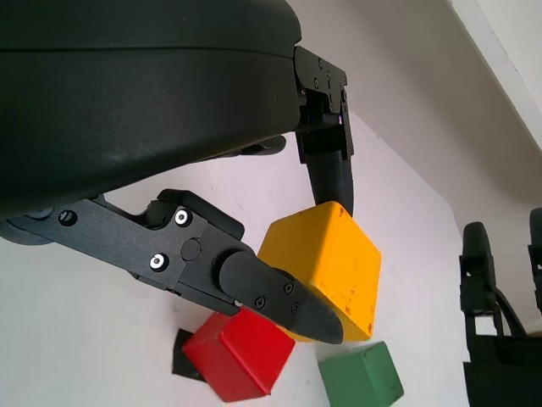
Looking at the spot at (377, 366) and the spot at (33, 309), the camera sits closer to the spot at (33, 309).
The camera sees the spot at (434, 227) at a depth of 64 cm.
From the lens, the spot at (368, 115) is about 63 cm away.
